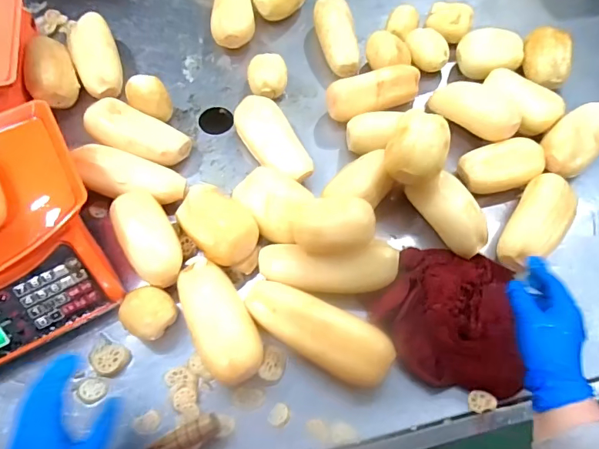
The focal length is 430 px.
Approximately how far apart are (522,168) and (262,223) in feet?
1.28

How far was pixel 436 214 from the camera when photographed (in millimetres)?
602

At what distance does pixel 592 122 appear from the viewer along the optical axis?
2.164 feet

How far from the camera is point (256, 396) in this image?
53.5 cm

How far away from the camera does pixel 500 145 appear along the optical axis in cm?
64.6

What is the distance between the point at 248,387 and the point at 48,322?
0.27 metres

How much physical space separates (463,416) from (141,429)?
15.55 inches

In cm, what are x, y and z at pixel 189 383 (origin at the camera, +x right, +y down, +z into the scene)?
(-14.0, 20.2, 54.6)

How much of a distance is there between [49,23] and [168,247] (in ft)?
1.88

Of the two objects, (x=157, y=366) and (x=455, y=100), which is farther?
(x=455, y=100)

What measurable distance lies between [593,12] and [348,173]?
26.17 inches

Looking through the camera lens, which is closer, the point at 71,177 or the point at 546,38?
the point at 71,177

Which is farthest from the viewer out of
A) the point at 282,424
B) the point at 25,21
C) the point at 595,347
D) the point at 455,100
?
the point at 25,21

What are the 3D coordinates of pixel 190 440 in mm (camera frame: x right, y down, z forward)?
(-124, 248, 491)

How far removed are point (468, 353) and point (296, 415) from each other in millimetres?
227

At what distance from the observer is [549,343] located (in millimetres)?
441

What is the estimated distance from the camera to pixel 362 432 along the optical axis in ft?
1.68

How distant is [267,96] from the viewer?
740 mm

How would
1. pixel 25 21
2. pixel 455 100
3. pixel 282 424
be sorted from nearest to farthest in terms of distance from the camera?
pixel 282 424 < pixel 455 100 < pixel 25 21

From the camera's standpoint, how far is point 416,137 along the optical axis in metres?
0.57

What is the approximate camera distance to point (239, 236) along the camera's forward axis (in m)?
0.57

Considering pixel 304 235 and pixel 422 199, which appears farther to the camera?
pixel 422 199

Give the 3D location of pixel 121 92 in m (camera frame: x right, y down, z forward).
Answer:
(-0.297, -0.219, 0.736)
